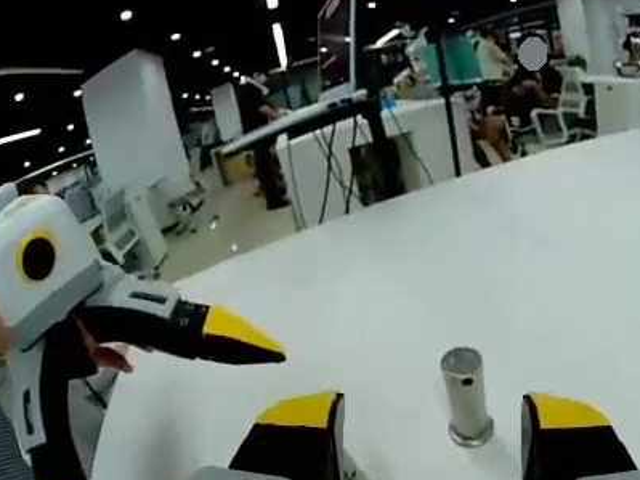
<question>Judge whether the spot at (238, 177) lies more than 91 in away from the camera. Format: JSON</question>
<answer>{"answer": true}</answer>
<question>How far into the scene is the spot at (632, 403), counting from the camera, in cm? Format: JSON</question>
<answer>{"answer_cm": 11.5}</answer>
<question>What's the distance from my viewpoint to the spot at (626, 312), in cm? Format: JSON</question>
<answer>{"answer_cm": 17.1}</answer>
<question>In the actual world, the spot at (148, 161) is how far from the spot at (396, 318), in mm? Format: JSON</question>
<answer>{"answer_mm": 4047}</answer>
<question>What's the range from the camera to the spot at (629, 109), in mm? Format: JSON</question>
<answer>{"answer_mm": 1954}</answer>
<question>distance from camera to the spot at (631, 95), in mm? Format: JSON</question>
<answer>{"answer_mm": 1916}</answer>
